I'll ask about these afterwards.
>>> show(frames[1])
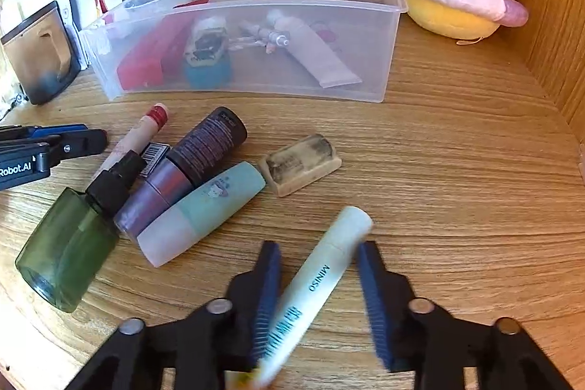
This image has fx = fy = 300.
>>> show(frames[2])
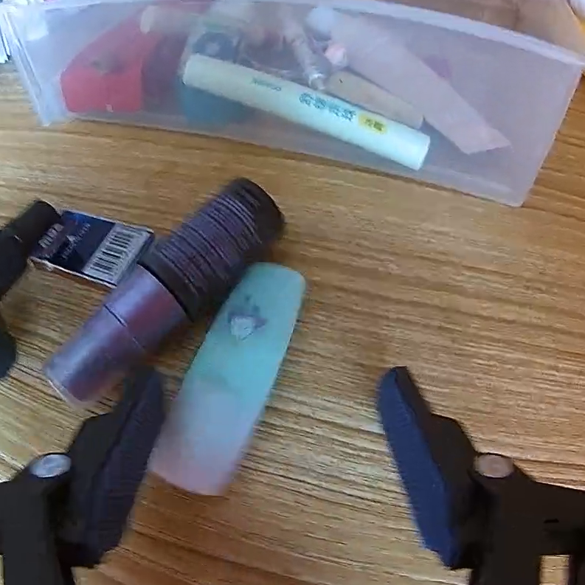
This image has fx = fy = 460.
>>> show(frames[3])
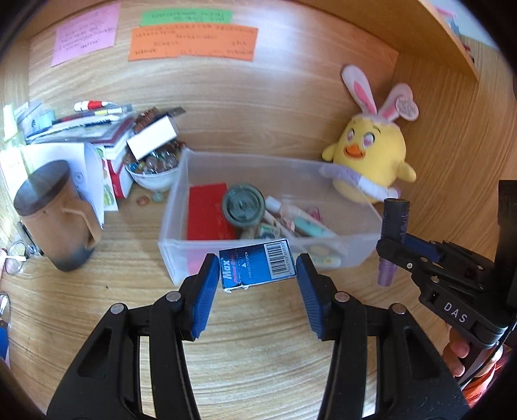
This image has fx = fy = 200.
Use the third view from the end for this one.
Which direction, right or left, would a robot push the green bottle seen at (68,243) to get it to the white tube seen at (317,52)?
right
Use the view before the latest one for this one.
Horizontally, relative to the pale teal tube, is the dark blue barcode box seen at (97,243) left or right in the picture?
left
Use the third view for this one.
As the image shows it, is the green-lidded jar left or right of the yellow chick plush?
left
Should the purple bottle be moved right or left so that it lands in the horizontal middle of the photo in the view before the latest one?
right
